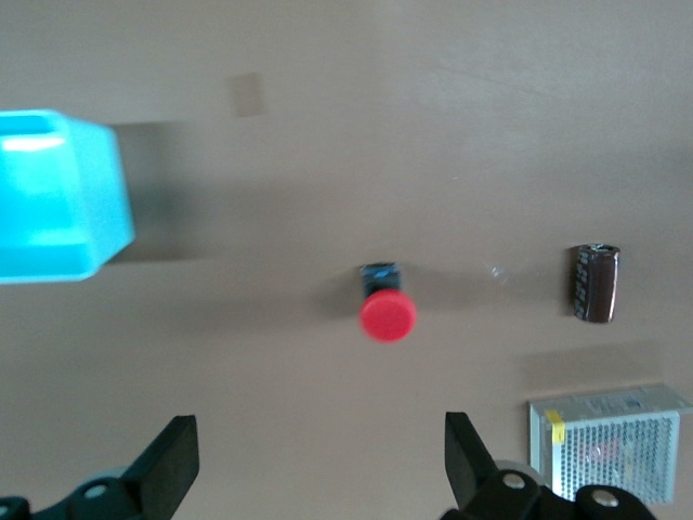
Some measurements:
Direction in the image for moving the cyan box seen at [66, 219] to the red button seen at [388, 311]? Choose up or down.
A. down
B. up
A. down
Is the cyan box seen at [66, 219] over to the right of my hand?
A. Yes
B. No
B. No
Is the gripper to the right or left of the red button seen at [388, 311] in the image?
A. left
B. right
A. left
